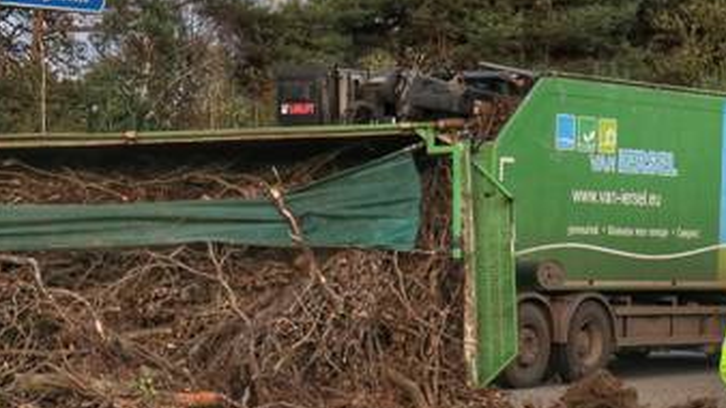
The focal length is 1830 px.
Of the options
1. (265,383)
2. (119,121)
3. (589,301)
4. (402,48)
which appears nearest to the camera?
(265,383)

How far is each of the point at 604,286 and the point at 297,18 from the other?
36770mm

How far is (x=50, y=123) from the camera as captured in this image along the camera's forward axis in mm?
38959

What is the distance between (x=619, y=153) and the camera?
2004cm

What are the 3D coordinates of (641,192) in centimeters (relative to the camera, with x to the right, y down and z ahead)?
(310, -13, 2043)

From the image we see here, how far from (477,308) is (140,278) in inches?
94.5

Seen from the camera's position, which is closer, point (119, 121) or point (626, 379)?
point (626, 379)

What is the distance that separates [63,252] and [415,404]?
2726 mm

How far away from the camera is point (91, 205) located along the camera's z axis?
42.9 feet

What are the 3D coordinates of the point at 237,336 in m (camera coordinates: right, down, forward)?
(-0.84, 0.88, 12.11)

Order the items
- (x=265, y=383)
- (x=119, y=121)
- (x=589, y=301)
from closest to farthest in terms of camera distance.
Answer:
(x=265, y=383) → (x=589, y=301) → (x=119, y=121)

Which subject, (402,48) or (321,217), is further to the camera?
(402,48)

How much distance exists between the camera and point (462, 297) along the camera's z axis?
13.0 meters

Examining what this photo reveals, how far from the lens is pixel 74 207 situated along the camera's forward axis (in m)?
13.0

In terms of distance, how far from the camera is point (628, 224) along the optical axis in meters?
20.3

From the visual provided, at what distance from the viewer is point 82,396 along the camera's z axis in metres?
11.1

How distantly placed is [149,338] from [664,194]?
9932 mm

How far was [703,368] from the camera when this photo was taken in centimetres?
2309

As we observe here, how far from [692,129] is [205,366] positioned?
34.9 feet

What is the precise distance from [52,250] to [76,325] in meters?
0.89

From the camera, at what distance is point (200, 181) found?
13.4 meters

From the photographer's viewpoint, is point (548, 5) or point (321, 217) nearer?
point (321, 217)

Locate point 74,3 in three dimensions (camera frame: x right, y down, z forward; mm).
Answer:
(-3086, -2144, 19546)
